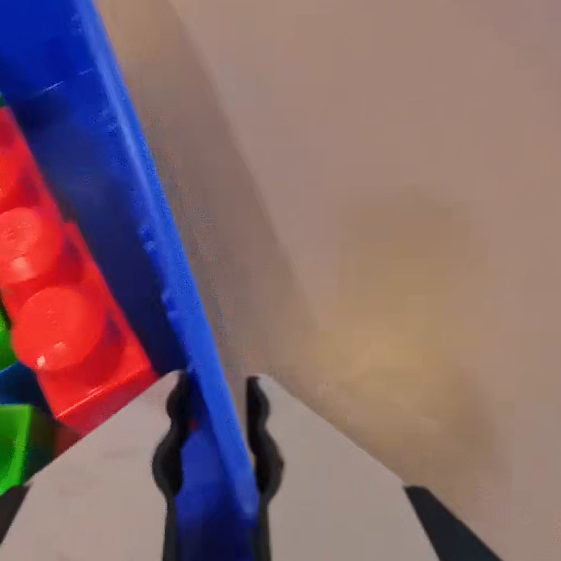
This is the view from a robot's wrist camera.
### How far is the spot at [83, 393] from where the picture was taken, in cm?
15.4

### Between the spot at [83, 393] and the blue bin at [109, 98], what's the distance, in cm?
7.8

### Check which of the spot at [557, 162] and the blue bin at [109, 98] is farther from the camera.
spot at [557, 162]

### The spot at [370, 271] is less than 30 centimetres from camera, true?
yes

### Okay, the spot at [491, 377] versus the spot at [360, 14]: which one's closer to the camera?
spot at [491, 377]

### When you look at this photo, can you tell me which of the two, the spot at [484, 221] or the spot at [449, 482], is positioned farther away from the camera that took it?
spot at [484, 221]

